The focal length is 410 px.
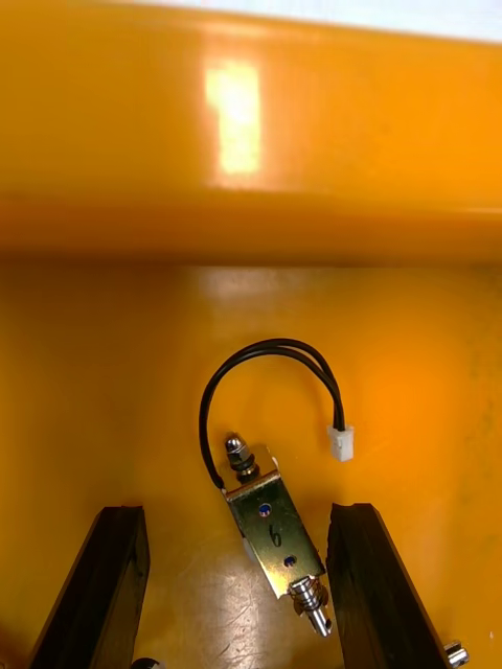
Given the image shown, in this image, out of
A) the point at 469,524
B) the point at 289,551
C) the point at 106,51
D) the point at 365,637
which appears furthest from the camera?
the point at 469,524

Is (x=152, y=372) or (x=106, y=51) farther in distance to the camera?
(x=152, y=372)

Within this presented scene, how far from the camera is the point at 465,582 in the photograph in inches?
4.95

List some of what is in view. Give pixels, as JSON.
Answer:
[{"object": "looped black cable", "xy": [266, 350]}]

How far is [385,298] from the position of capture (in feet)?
0.36

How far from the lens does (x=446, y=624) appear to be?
0.415 feet

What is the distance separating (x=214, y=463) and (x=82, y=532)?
38 millimetres

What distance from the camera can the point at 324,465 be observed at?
0.11 metres

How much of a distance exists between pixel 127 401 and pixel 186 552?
4.5 cm

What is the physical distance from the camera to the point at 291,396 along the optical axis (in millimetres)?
108

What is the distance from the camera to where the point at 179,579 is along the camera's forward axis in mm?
110

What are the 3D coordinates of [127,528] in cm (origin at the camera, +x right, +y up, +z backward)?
(-2.5, -4.5, -9.0)

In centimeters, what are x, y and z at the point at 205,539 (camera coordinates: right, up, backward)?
(-1.0, -5.8, -10.9)

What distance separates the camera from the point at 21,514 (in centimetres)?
10.0

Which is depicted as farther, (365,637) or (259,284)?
(259,284)

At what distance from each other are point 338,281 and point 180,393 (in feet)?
0.16

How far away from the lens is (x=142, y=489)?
4.12 inches
